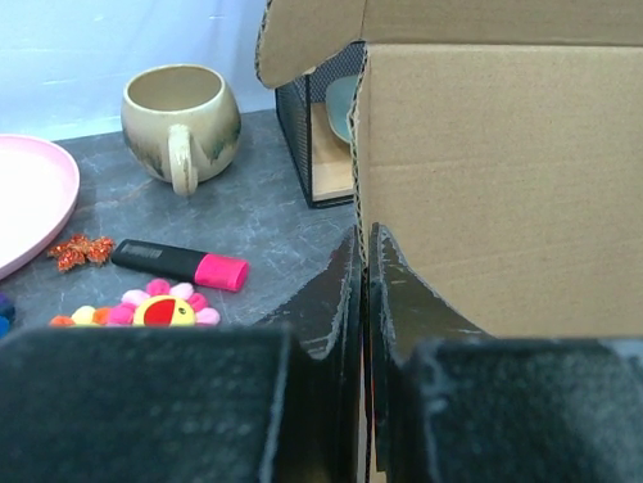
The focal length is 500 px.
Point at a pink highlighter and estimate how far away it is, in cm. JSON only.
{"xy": [166, 261], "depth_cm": 38.2}
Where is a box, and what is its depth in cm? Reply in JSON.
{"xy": [565, 113], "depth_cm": 18.7}
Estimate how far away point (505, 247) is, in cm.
19.4
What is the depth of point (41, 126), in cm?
52.3
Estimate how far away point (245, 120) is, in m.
0.560
